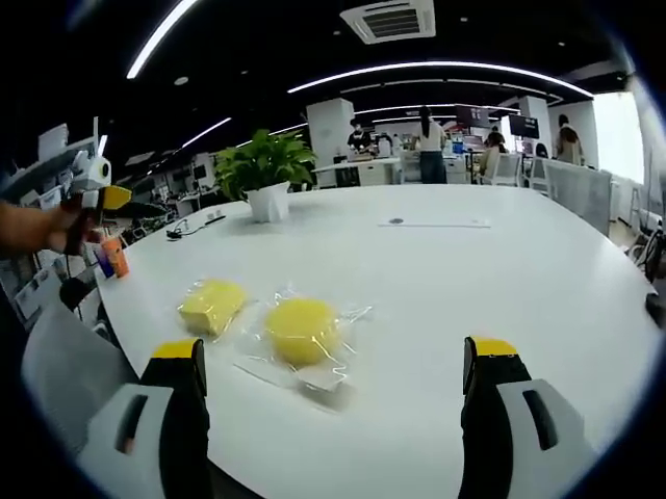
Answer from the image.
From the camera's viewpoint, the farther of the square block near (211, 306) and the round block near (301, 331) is the square block.
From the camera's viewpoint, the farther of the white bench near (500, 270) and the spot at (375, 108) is the spot at (375, 108).
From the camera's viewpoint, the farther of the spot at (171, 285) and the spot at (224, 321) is the spot at (171, 285).
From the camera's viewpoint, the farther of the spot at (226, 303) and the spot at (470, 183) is the spot at (470, 183).
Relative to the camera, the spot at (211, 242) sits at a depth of 0.667 m.
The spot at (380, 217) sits 0.613 m from the camera.
